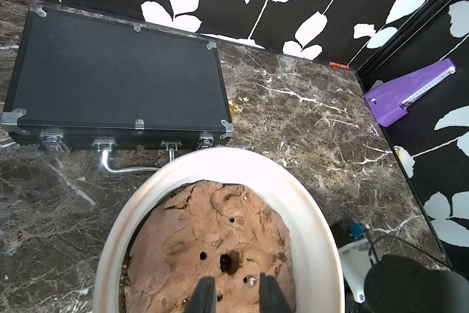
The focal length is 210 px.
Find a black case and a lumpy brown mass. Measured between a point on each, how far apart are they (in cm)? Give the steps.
Black case: pixel (124, 84), depth ≈ 31.9 cm
Lumpy brown mass: pixel (214, 232), depth ≈ 21.8 cm
Difference in the image plane ≈ 23.3 cm
Depth difference = 31.9 - 21.8 = 10.1 cm
Total distance = √(difference in the image plane² + depth difference²) = √(23.3² + 10.1²) = 25.4 cm
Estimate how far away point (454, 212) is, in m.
0.560
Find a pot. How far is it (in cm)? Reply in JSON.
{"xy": [222, 165], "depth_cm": 22.4}
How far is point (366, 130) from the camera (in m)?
0.606
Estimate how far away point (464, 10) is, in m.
0.535
